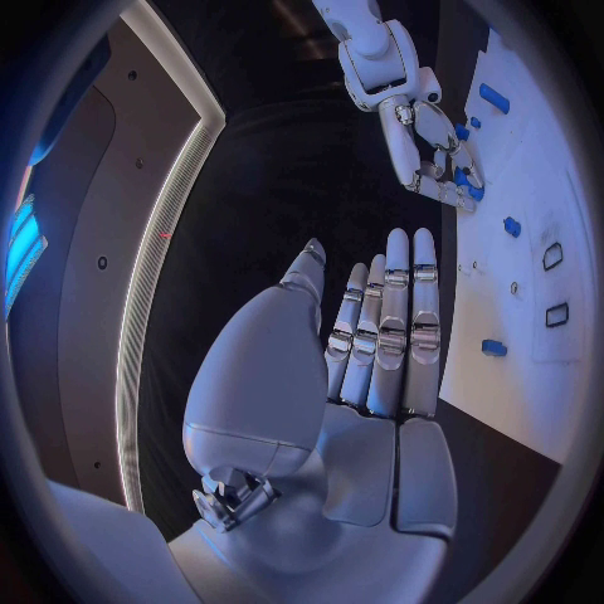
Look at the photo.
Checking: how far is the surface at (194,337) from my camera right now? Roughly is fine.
74 centimeters

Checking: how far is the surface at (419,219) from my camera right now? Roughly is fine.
55 centimeters

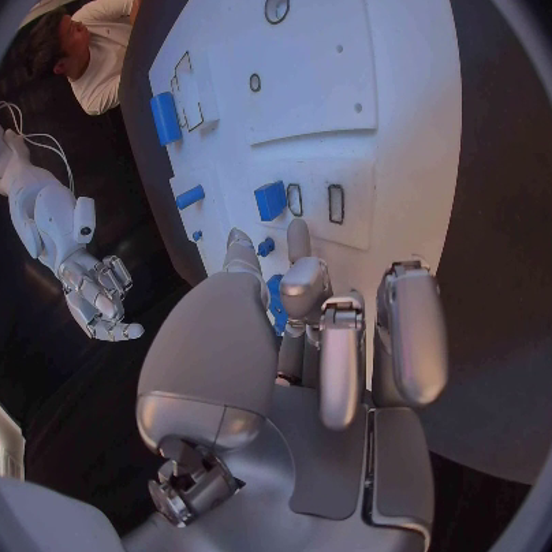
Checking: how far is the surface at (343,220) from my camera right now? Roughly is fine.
14 centimeters

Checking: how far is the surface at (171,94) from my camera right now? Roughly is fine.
18 centimeters

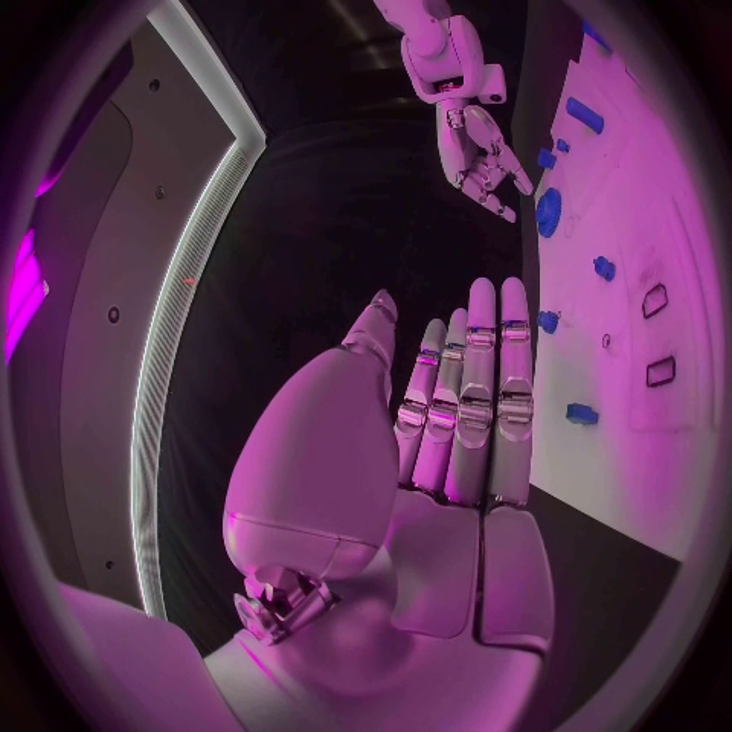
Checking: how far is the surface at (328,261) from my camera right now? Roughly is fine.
71 centimeters

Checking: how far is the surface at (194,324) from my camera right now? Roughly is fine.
82 centimeters

